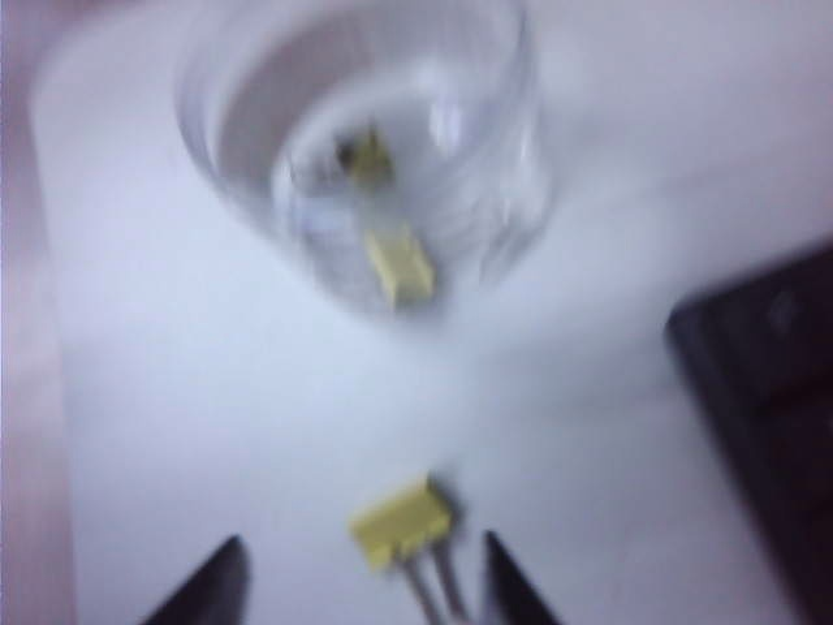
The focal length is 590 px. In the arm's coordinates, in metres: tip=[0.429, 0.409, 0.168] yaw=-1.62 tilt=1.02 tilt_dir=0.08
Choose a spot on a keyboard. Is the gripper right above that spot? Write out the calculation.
Keyboard: pixel (752, 339)
Where the gripper would land: (447, 566)
Offset right in the picture ≈ 0.080 m
Offset up in the picture ≈ 0.052 m
Picture right, in the arm's axes = (cos(yaw), sin(yaw)) = (cos(-1.62), sin(-1.62)) = (-0.049, -0.999)
Picture up, in the arm's axes = (-sin(yaw), cos(yaw)) = (0.999, -0.049)
Move = offset right * picture right + offset up * picture up = 0.080 * (-0.049, -0.999) + 0.052 * (0.999, -0.049) = (0.048, -0.082) m
Target = tip + move = (0.429, 0.409) + (0.048, -0.082) = (0.477, 0.327) m
Length of the move = sqrt(0.048^2 + (-0.082)^2) = 0.095 m
Lined up (within 0.02 m)? 0.095 >= 0.02, so no
